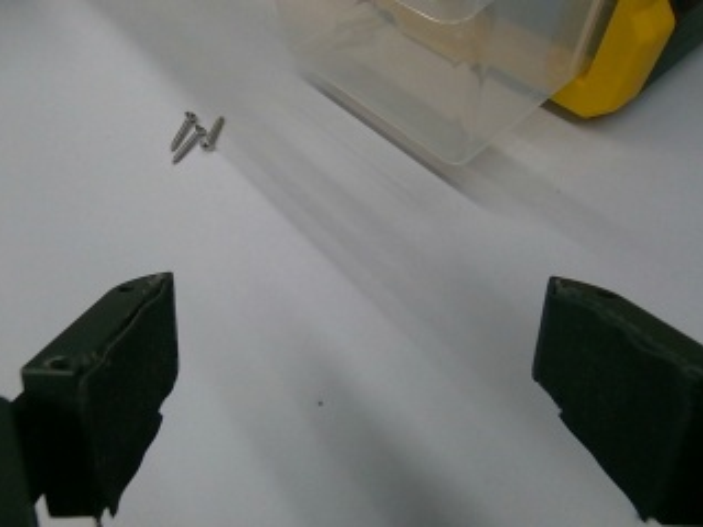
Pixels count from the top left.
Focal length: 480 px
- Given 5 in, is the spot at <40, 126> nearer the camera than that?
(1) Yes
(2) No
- 2
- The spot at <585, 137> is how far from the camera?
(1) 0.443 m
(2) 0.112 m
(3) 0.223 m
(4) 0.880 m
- 3
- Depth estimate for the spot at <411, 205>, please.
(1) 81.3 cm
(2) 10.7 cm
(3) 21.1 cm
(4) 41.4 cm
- 3
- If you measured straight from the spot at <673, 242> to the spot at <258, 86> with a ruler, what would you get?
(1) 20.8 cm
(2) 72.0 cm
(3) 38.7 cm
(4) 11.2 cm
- 1
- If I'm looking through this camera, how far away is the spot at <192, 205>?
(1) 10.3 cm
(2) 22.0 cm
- 2
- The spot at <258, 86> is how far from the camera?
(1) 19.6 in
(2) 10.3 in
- 2
